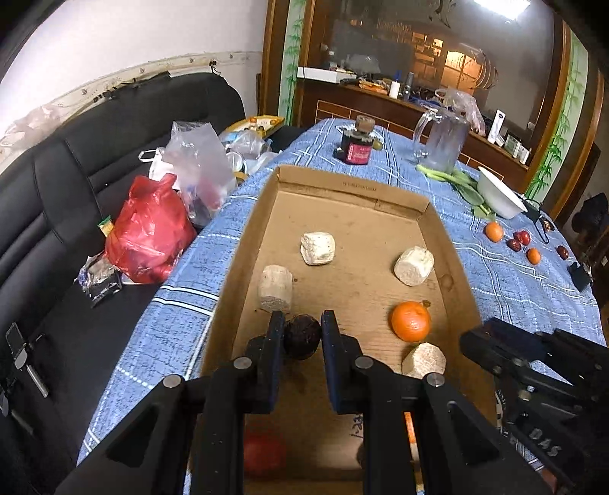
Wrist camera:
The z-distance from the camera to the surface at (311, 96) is 100 cm.
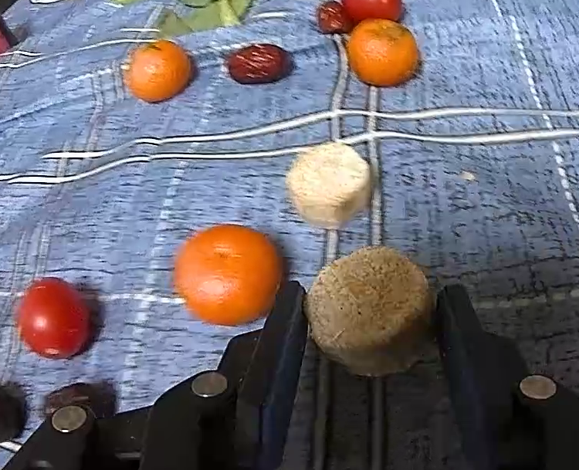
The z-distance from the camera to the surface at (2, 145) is 28 cm.
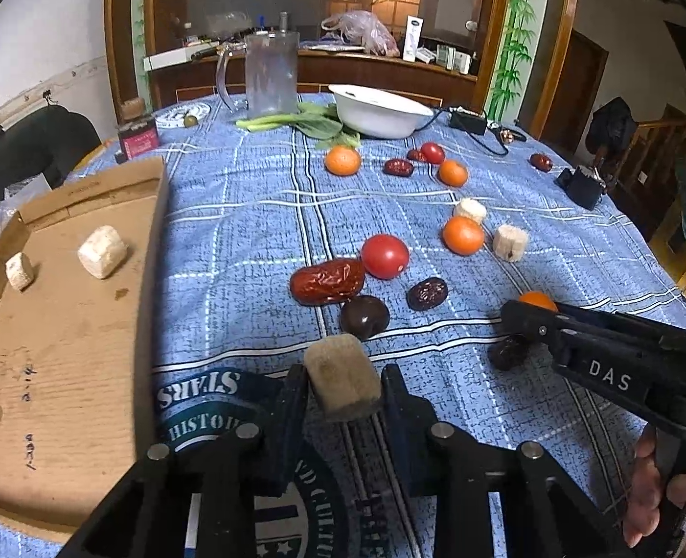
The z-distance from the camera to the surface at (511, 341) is 16 cm.
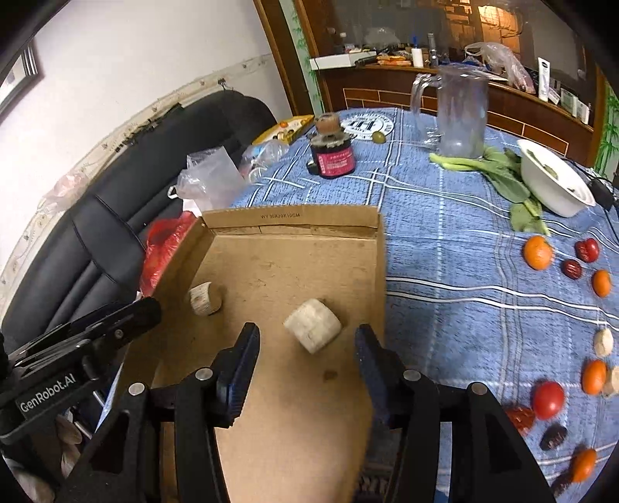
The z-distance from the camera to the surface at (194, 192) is 58 cm.
